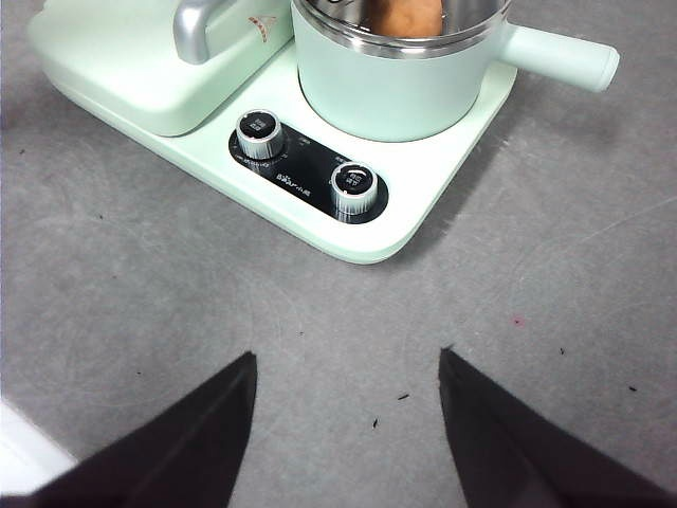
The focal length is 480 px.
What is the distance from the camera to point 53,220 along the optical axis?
39.6cm

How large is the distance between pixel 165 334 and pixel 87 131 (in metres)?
0.218

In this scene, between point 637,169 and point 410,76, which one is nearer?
point 410,76

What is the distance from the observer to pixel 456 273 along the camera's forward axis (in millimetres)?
381

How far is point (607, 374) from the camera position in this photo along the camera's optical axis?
0.346 m

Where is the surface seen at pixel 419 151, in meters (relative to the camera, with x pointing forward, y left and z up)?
(0.367, -0.056, 0.077)

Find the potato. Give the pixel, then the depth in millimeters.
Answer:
(404, 17), 328 millimeters

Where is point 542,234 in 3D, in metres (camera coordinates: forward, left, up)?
(0.399, -0.163, 0.015)

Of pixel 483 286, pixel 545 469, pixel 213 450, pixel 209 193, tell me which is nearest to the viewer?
pixel 545 469

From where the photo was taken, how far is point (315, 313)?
363mm

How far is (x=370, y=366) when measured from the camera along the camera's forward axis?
1.135ft

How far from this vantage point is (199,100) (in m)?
0.358

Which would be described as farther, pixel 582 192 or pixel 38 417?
pixel 582 192

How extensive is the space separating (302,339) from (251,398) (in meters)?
0.240

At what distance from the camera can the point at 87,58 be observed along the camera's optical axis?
361 millimetres

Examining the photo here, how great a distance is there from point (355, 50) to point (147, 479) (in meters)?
0.287

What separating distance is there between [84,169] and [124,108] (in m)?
0.093

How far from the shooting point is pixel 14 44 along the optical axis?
0.490m
